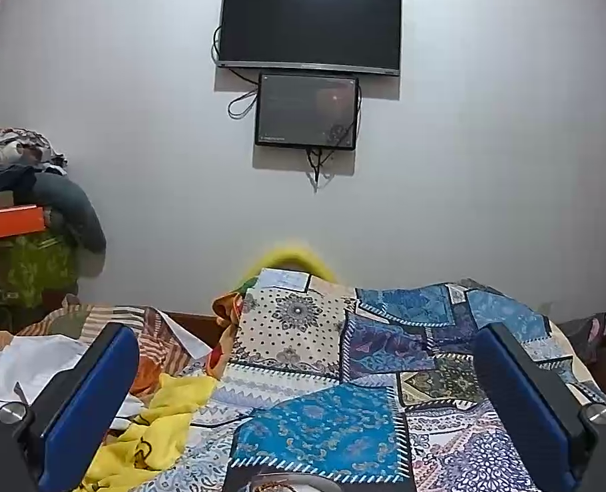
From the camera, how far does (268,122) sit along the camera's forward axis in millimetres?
1534

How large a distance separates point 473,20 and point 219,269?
1575 mm

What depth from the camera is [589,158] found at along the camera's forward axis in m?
1.596

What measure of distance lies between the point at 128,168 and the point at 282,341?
123.6cm

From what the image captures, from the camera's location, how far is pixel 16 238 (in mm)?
1273

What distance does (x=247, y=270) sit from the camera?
1.759m

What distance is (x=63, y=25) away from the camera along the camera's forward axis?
1.512 m

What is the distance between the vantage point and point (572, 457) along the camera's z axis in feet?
0.246

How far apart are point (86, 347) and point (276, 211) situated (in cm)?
96.6

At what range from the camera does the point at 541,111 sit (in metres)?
1.559

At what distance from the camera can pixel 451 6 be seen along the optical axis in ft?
4.821

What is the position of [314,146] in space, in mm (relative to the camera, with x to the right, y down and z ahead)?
(45, -387, 1560)

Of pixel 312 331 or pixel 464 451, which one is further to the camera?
pixel 312 331

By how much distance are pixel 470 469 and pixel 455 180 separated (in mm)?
1443

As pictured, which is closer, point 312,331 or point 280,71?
point 312,331

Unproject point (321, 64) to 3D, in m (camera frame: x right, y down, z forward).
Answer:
(0.071, -0.703, 1.479)

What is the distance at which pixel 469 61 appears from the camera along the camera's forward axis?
152.4 cm

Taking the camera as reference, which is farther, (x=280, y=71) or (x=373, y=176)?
(x=373, y=176)

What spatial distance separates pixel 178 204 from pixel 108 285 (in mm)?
547

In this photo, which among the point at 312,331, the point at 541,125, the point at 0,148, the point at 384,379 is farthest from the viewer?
the point at 541,125

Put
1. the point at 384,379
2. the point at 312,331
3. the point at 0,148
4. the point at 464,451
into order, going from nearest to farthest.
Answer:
1. the point at 464,451
2. the point at 384,379
3. the point at 312,331
4. the point at 0,148

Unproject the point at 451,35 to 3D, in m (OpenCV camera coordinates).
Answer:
(0.640, -0.889, 1.501)

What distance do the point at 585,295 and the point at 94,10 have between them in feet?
9.275
